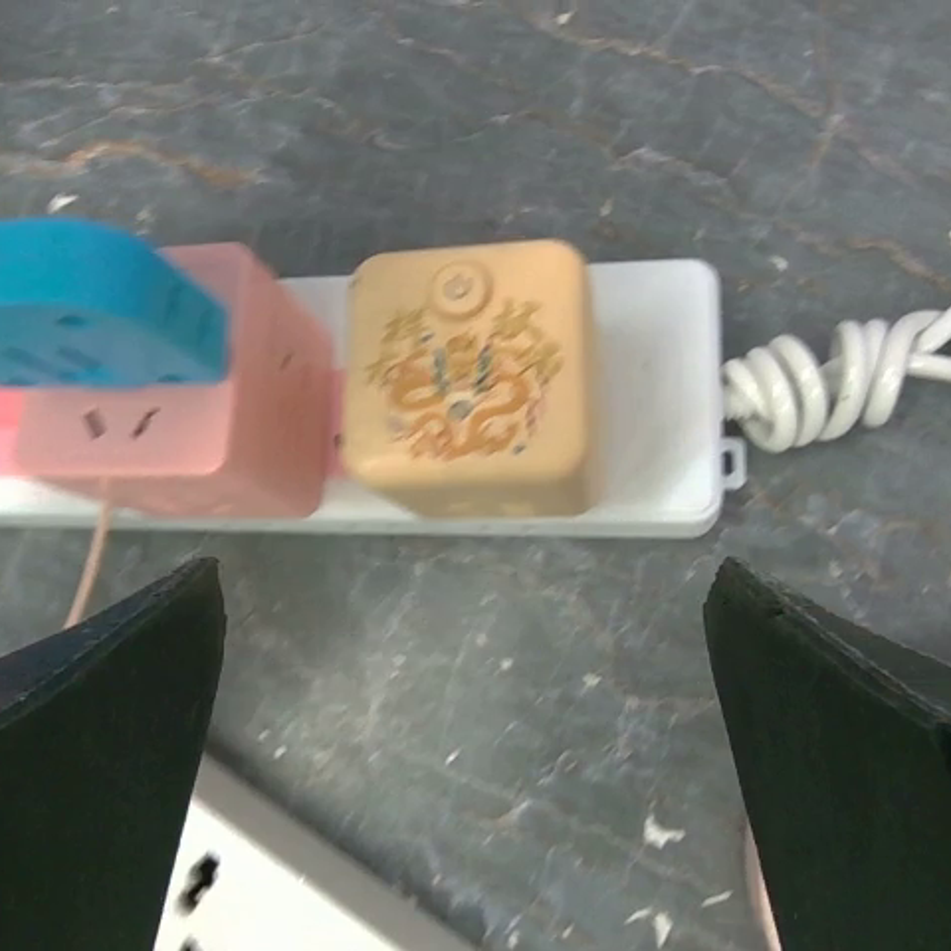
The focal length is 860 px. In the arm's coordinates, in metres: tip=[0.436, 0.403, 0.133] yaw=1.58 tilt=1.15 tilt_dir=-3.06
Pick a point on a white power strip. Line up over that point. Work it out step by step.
White power strip: pixel (672, 460)
Spot straight below the gripper: (534, 631)
Offset right in the picture ≈ 0.043 m
Offset up in the picture ≈ 0.044 m
Picture right, in the arm's axes = (cos(yaw), sin(yaw)) = (cos(1.58), sin(1.58)) = (-0.009, 1.000)
Picture up, in the arm's axes = (-sin(yaw), cos(yaw)) = (-1.000, -0.009)
Move = offset right × picture right + offset up × picture up = 0.043 × (-0.009, 1.000) + 0.044 × (-1.000, -0.009) = (-0.044, 0.043) m
Goal = tip + move = (0.436, 0.403) + (-0.044, 0.043) = (0.392, 0.446) m
Distance to move = √((-0.044)² + 0.043²) = 0.062 m
Lined up before moving (within 0.02 m)? 0.062 ≥ 0.02, so no
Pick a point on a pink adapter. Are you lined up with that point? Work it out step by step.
Pink adapter: pixel (183, 450)
Spot straight below the gripper: (534, 631)
Offset right in the picture ≈ -0.073 m
Offset up in the picture ≈ 0.036 m
Picture right, in the arm's axes = (cos(yaw), sin(yaw)) = (cos(1.58), sin(1.58)) = (-0.009, 1.000)
Picture up, in the arm's axes = (-sin(yaw), cos(yaw)) = (-1.000, -0.009)
Move = offset right × picture right + offset up × picture up = -0.073 × (-0.009, 1.000) + 0.036 × (-1.000, -0.009) = (-0.035, -0.073) m
Goal = tip + move = (0.436, 0.403) + (-0.035, -0.073) = (0.401, 0.330) m
Distance to move = √((-0.035)² + (-0.073)²) = 0.081 m
Lined up (within 0.02 m)? 0.081 ≥ 0.02, so no
